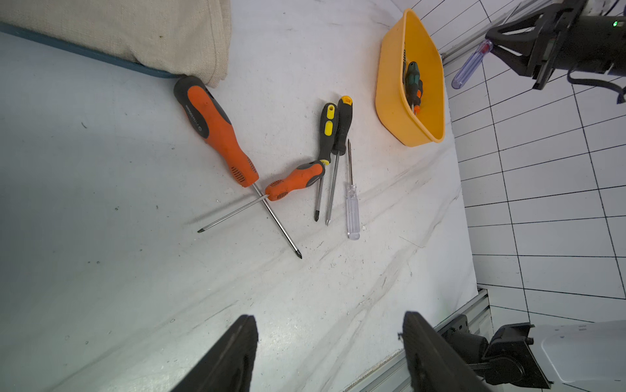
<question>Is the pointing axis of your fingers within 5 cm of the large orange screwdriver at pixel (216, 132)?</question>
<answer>nope</answer>
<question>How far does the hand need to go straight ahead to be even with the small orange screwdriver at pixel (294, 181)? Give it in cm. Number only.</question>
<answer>16.6</answer>
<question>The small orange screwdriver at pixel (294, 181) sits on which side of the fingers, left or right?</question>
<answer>left</answer>
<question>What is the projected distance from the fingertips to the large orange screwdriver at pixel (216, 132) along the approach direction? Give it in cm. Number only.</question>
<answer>13.6</answer>
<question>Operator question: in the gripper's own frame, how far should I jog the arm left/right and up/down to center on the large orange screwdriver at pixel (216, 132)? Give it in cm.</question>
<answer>9.3 left, then 4.7 up</answer>
